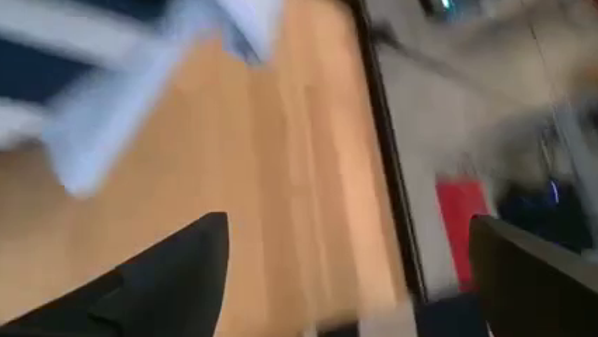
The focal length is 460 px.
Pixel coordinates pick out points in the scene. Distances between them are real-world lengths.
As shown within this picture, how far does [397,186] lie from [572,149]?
110.15 inches

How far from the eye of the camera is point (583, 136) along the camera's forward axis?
3018 mm

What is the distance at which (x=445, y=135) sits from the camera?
284.0 cm

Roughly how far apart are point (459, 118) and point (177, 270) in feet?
10.509

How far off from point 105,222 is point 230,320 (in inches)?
5.70

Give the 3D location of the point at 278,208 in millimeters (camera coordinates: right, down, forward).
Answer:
(-23, 44, 513)

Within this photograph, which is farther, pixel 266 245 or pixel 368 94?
pixel 368 94

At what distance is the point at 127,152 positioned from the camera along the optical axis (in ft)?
1.368

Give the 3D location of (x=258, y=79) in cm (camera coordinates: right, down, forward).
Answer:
(-4.9, -11.0, 56.3)

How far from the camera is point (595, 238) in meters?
2.640

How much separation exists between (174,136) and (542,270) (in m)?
0.416

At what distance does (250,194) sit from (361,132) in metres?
0.243

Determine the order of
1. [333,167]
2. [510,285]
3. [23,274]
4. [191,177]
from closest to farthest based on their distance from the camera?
1. [510,285]
2. [23,274]
3. [191,177]
4. [333,167]

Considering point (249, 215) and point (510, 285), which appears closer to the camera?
point (510, 285)

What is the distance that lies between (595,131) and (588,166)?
0.914ft

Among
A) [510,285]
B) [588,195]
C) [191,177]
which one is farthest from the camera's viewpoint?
[588,195]

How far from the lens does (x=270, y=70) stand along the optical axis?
0.582 metres

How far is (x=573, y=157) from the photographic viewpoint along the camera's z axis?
292.5 centimetres

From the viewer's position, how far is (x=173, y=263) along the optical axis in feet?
0.250

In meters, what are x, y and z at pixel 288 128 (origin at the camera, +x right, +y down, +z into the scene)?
(-0.013, -0.050, 0.568)

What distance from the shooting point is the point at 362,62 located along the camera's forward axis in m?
0.743

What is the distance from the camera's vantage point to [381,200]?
0.651 metres

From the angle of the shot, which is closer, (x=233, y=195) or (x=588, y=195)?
(x=233, y=195)
